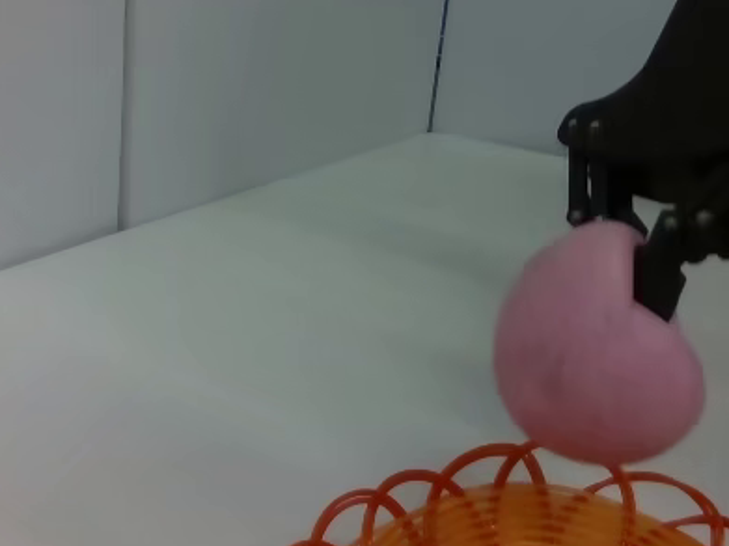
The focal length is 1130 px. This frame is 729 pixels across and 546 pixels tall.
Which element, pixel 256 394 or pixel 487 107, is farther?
pixel 487 107

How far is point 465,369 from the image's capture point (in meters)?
0.54

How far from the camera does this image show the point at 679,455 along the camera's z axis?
1.583 ft

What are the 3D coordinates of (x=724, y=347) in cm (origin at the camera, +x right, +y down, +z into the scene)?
(17.9, 3.7, 59.3)

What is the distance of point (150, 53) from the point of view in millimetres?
634

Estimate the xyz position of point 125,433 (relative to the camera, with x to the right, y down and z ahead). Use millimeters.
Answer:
(-95, 64, 449)

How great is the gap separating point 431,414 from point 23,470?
0.565ft

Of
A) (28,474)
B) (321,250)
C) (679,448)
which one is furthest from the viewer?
(321,250)

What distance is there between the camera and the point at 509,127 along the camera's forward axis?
3.050ft

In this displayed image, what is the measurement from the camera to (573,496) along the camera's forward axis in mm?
379

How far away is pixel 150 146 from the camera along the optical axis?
2.157 ft

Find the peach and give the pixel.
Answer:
[595,371]

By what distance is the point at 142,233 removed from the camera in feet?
2.18

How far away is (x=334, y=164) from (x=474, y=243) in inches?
6.74

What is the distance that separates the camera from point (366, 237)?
0.70m

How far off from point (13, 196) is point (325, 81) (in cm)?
28.4

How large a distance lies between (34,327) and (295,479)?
0.562 ft

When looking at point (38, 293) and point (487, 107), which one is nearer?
point (38, 293)
